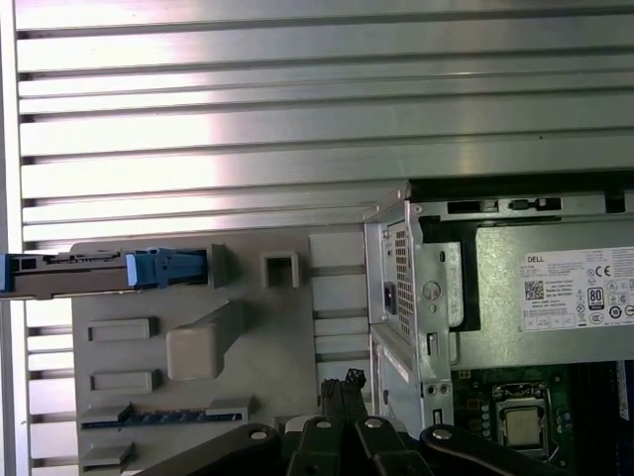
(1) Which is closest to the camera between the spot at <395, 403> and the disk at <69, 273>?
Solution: the disk at <69, 273>
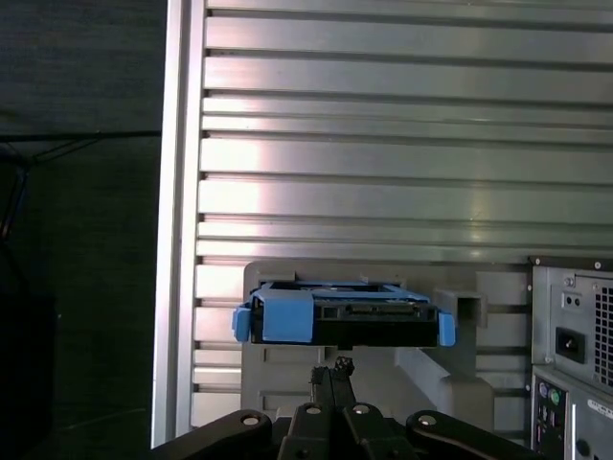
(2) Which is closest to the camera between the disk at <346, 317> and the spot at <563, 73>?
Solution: the disk at <346, 317>
